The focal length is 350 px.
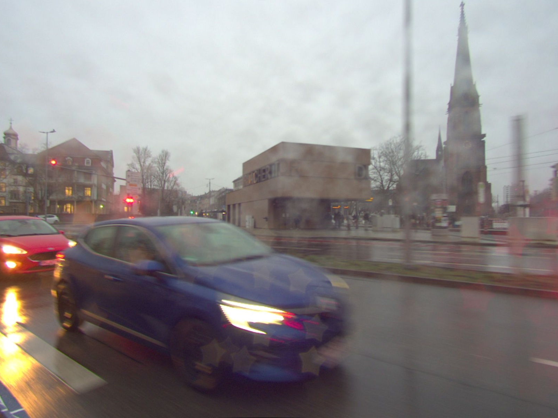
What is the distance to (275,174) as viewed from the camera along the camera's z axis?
31202 mm

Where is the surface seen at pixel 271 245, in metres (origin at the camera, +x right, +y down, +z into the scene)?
(-0.09, 0.43, 4.21)

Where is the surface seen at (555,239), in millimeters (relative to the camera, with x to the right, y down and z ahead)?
(12853, 1376, 16751)

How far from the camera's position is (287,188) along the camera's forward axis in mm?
30020

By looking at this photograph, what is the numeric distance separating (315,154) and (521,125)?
78.9 ft

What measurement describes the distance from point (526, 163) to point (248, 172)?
33780 millimetres

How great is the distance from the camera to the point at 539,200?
6858mm

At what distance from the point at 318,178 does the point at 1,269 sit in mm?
25864

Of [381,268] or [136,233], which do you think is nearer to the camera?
[136,233]

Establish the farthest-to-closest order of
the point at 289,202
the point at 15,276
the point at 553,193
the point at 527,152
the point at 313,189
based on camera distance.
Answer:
the point at 289,202, the point at 313,189, the point at 553,193, the point at 15,276, the point at 527,152

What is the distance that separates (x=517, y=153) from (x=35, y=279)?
10.8 meters

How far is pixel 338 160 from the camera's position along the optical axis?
105 ft

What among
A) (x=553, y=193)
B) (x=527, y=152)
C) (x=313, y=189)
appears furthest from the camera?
(x=313, y=189)

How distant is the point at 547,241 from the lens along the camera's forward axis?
16.9m

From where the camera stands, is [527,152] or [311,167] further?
[311,167]

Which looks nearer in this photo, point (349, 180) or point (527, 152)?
point (527, 152)

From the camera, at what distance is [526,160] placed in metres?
6.84

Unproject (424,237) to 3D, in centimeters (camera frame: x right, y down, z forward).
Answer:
(936, 179, 2283)

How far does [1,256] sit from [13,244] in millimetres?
326

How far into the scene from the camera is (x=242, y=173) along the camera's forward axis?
41.8 meters

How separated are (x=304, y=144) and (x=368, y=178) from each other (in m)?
7.07

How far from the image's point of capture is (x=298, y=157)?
30.5m

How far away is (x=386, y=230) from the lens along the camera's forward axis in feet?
101
